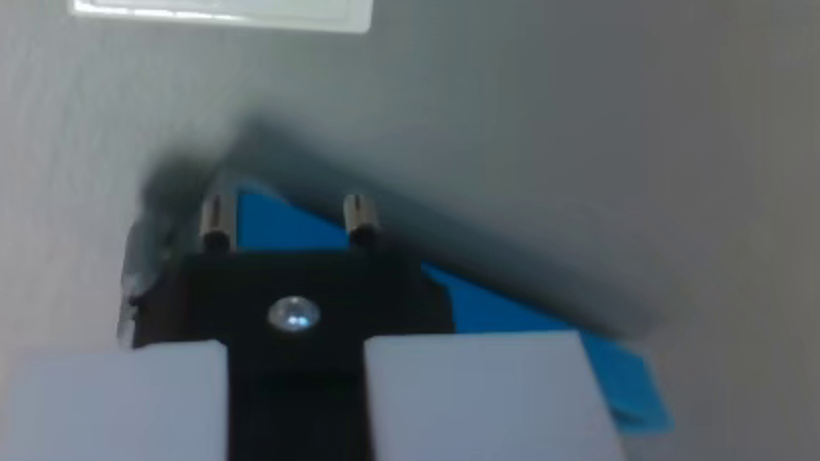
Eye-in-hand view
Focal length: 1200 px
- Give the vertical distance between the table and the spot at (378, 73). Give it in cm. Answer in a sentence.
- It's 0.0 cm up.
